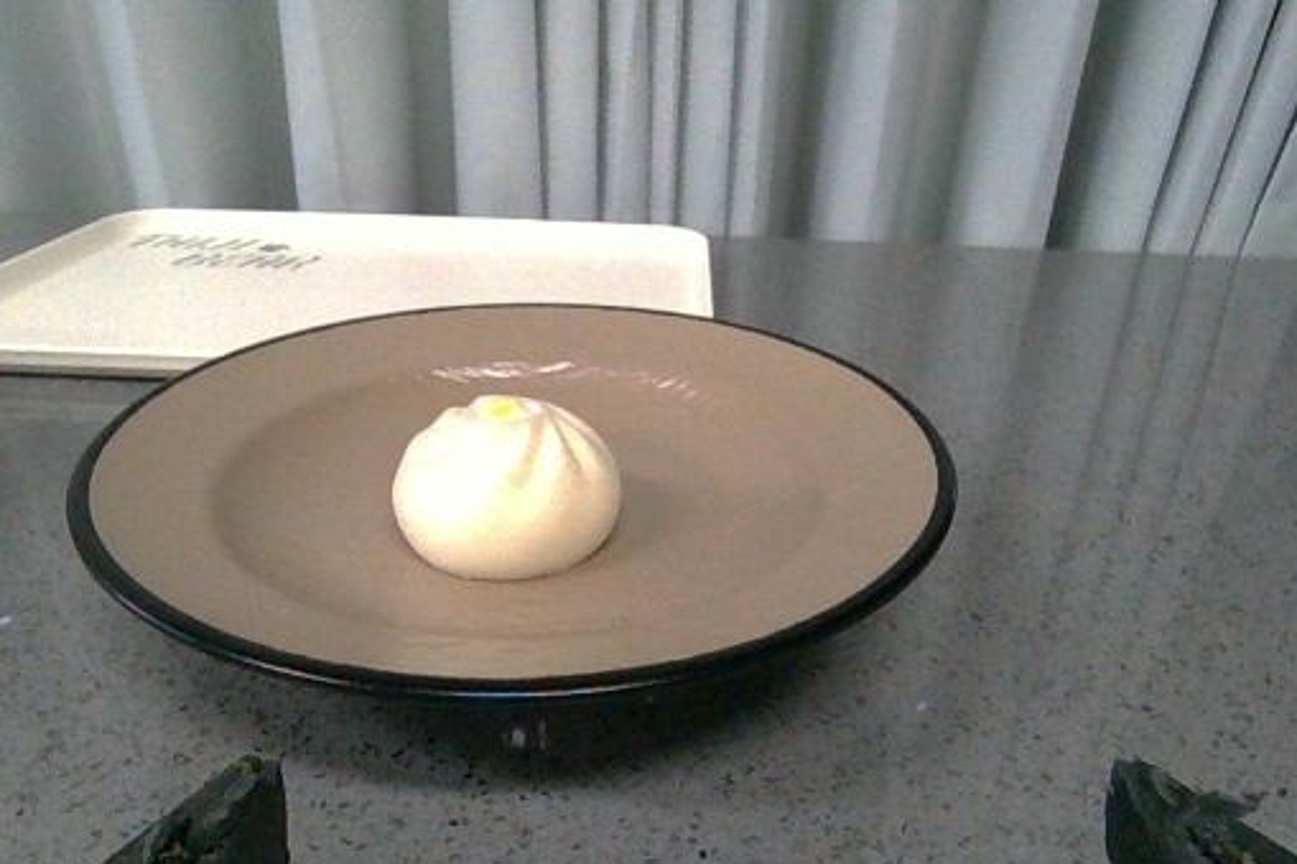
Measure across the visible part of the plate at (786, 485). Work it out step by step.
True size ~ 20.6 cm
Opposite edges: (70, 503), (954, 503)
Size in pixels = 954 - 70 = 884 px
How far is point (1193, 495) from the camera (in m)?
0.36
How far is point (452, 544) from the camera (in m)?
0.25
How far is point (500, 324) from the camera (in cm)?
35.4
